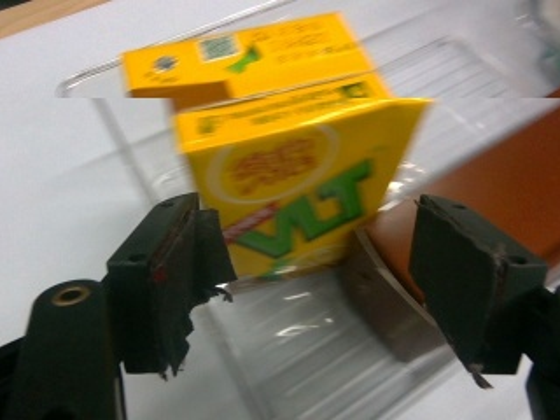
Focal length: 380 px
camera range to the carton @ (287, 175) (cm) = 10.9
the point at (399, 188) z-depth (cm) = 21.5
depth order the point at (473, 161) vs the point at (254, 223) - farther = point at (473, 161)
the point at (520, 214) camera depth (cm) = 13.5
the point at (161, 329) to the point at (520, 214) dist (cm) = 12.7
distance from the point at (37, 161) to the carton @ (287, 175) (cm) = 19.0
